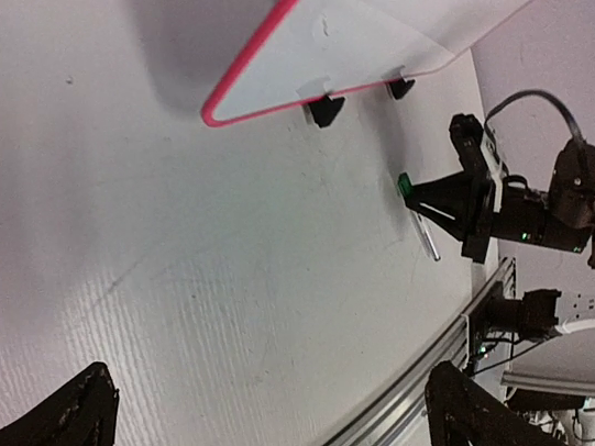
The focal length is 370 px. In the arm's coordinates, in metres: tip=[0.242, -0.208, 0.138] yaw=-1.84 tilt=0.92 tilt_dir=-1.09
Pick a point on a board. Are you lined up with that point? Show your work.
Board: pixel (377, 10)
Spot straight below the gripper: (106, 308)
Offset right in the picture ≈ 0.092 m
Offset up in the picture ≈ 0.166 m
Picture right, in the arm's axes = (cos(yaw), sin(yaw)) = (cos(-1.84), sin(-1.84)) = (-0.266, -0.964)
Picture up, in the arm's axes = (-sin(yaw), cos(yaw)) = (0.964, -0.266)
Move = offset right * picture right + offset up * picture up = 0.092 * (-0.266, -0.964) + 0.166 * (0.964, -0.266) = (0.136, -0.133) m
Goal = tip + move = (0.242, -0.208) + (0.136, -0.133) = (0.378, -0.341) m
Length of the move = sqrt(0.136^2 + (-0.133)^2) = 0.190 m
Lined up (within 0.02 m)? 0.190 >= 0.02, so no
